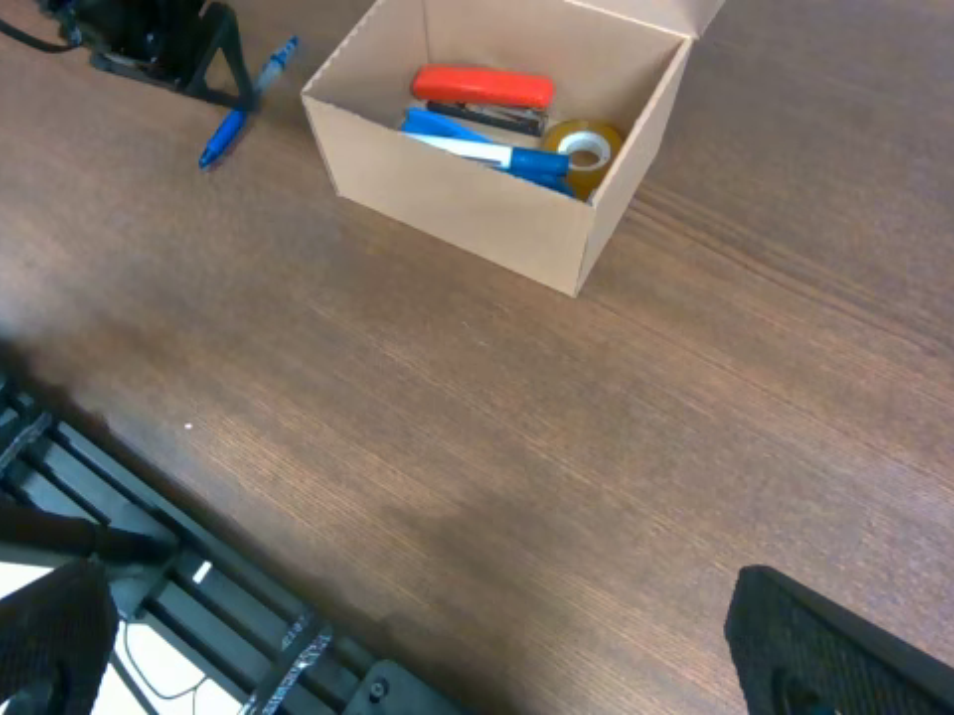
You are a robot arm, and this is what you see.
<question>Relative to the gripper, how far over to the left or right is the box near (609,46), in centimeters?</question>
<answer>right: 11.4</answer>
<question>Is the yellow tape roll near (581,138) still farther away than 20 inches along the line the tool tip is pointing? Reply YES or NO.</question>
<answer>NO.</answer>
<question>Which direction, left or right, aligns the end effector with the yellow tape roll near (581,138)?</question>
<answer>right</answer>
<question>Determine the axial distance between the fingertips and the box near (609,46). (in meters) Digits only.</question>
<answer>0.378</answer>
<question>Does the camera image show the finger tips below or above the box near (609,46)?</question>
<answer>Below.</answer>
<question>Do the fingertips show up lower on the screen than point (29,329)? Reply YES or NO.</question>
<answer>YES.</answer>
